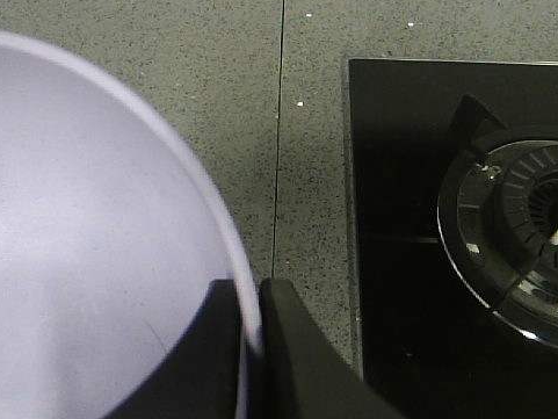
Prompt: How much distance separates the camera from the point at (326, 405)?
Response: 7.5 centimeters

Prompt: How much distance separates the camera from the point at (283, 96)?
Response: 49.5 centimeters

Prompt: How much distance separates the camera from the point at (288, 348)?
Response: 9.0 centimeters

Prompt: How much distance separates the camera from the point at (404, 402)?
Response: 36.5 centimeters

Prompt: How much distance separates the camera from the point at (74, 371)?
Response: 15.5 centimeters

